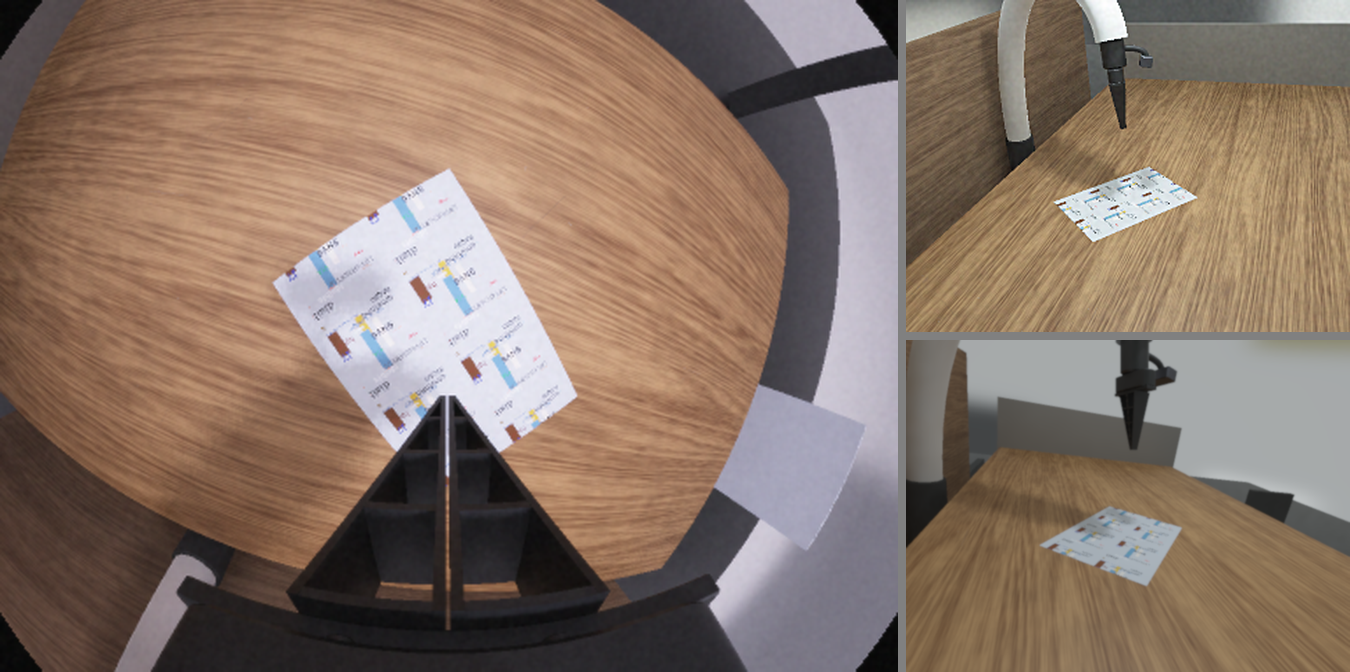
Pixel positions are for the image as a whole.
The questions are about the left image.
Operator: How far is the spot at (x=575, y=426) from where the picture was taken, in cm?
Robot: Approximately 38 centimetres
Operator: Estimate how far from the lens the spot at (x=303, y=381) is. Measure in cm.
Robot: Approximately 31 centimetres
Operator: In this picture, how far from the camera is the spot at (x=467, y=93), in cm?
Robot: Approximately 29 centimetres
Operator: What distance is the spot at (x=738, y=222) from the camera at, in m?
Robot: Approximately 0.39 metres
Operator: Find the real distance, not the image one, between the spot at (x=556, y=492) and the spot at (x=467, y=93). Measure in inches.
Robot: Approximately 20 inches
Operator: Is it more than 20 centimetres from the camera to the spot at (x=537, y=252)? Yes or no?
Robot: Yes
